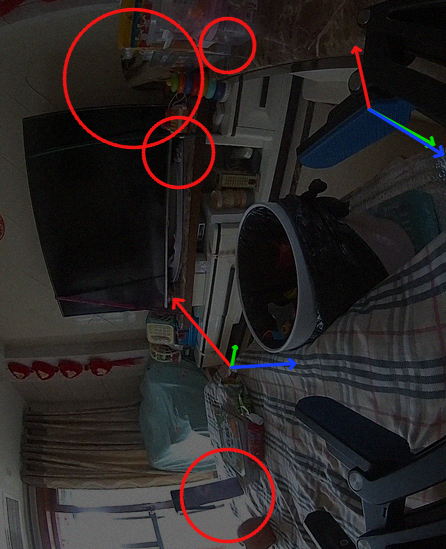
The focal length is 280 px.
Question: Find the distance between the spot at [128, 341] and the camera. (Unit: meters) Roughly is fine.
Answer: approximately 2.1 m

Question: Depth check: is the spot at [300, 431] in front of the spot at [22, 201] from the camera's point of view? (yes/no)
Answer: yes

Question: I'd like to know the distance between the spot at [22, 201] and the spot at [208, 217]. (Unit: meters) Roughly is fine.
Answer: approximately 1.1 m

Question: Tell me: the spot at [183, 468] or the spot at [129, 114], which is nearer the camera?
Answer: the spot at [129, 114]

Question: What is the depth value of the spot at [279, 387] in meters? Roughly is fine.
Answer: approximately 0.4 m

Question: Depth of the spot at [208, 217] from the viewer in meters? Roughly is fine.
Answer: approximately 1.3 m

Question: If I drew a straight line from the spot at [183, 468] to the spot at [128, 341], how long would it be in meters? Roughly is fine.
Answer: approximately 1.3 m

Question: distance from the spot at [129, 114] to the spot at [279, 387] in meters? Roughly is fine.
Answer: approximately 1.2 m

